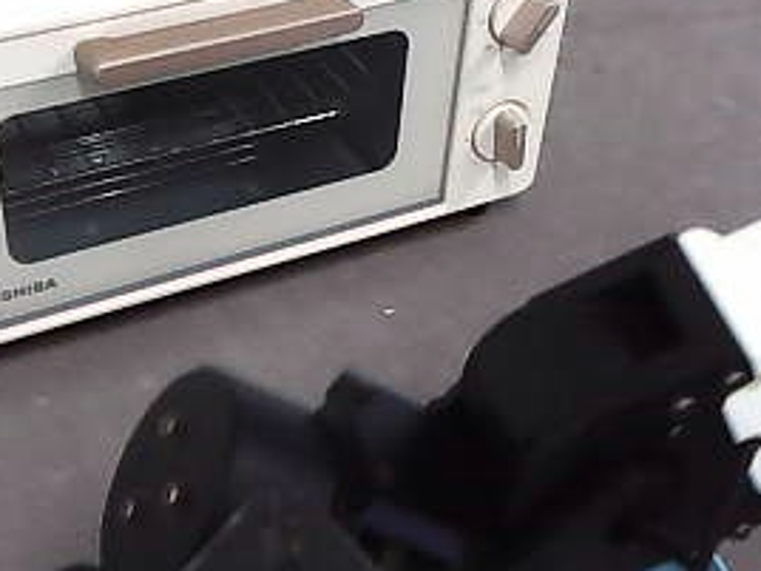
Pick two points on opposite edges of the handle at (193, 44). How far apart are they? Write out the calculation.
True size ≈ 13.4 cm
Edges: (76, 69), (357, 11)
Size in the image = √((357 − 76)² + (69 − 11)²) = 287 px
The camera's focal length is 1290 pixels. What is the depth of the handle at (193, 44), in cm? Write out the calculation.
Distance from the camera = focal length × true size / size in the image = 1290 × 13.4 / 287 = 60.2 cm
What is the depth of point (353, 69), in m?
0.661
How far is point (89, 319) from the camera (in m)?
0.714
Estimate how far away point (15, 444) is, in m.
0.642
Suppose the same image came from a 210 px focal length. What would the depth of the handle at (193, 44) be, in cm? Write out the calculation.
Distance from the camera = focal length × true size / size in the image = 210 × 13.4 / 287 = 9.8 cm
